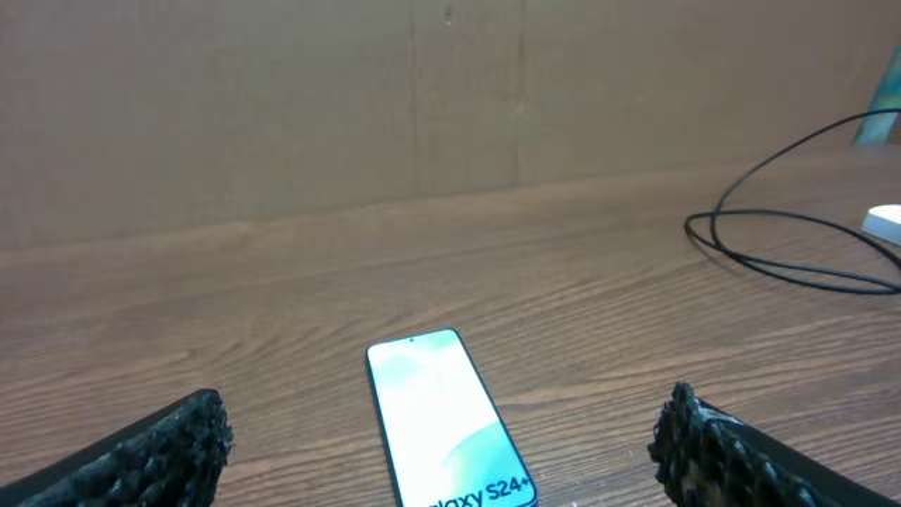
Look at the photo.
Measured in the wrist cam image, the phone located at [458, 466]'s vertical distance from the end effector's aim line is 16 cm down.
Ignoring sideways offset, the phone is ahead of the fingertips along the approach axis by 11 cm.
